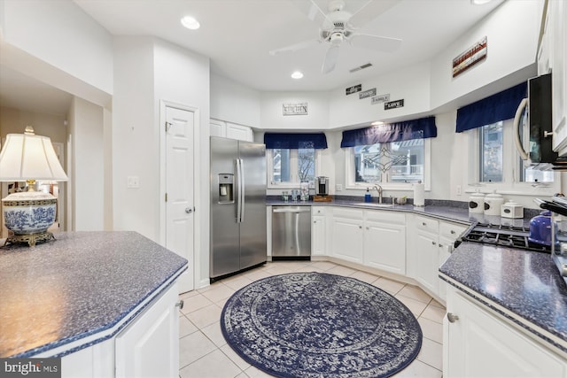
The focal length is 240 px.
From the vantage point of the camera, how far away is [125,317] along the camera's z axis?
2.26 ft

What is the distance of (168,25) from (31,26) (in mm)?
979

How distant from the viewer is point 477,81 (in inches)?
87.4

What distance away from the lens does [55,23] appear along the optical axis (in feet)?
5.91

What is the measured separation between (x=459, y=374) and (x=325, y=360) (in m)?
0.89

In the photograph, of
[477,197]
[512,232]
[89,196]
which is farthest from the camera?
[89,196]

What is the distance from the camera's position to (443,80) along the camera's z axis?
2.66 m

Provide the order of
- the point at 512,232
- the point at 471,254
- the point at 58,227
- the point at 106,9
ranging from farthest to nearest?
1. the point at 58,227
2. the point at 106,9
3. the point at 512,232
4. the point at 471,254

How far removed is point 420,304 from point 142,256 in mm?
2526

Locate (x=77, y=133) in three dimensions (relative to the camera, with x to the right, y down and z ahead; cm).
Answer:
(-295, -80, 341)

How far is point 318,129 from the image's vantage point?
4008 millimetres

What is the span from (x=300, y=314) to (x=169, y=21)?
294 cm

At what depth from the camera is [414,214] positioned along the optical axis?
9.07 feet

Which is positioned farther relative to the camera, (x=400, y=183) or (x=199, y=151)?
(x=400, y=183)

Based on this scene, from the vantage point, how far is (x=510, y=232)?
1.64 m

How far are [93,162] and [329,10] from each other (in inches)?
147

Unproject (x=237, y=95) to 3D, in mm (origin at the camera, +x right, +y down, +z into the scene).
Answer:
(-683, -1405, 3566)

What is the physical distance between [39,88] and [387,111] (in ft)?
16.1

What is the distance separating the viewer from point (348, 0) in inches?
74.2

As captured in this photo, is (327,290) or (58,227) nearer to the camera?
(327,290)

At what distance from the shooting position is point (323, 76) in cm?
336

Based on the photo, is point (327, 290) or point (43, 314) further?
point (327, 290)

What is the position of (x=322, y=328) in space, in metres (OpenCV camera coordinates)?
(0.32, 1.16, 1.97)
